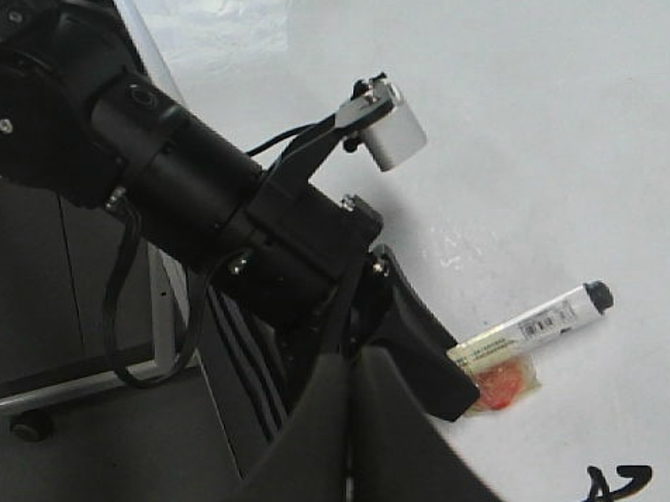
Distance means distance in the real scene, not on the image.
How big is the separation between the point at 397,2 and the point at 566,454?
31.6 centimetres

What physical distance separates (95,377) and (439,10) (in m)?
1.092

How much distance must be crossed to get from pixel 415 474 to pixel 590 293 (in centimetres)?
25.7

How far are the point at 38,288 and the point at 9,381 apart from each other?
0.242 metres

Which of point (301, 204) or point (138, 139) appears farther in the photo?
point (301, 204)

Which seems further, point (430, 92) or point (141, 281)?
point (141, 281)

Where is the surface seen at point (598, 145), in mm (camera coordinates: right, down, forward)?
(133, -53, 343)

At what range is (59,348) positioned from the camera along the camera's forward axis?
4.177 feet

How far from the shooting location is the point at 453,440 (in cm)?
33.7

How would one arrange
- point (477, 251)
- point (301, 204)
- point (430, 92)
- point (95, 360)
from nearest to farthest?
point (301, 204), point (477, 251), point (430, 92), point (95, 360)

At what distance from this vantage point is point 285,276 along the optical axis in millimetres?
280

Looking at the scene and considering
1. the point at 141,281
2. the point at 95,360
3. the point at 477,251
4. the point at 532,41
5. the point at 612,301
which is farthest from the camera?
the point at 95,360

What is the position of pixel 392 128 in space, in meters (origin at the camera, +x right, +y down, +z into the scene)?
(0.023, -0.049, 0.272)

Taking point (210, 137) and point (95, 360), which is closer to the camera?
point (210, 137)

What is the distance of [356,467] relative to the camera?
8.7 centimetres

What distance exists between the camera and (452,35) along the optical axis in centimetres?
42.9

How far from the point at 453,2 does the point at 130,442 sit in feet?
3.648

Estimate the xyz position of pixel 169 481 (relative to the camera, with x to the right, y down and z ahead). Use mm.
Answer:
(-291, 406, 1258)

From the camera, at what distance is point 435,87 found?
16.61 inches

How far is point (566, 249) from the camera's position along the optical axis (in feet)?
1.099

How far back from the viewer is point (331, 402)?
0.305ft

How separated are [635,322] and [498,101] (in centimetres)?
15.0

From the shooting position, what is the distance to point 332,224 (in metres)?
0.289
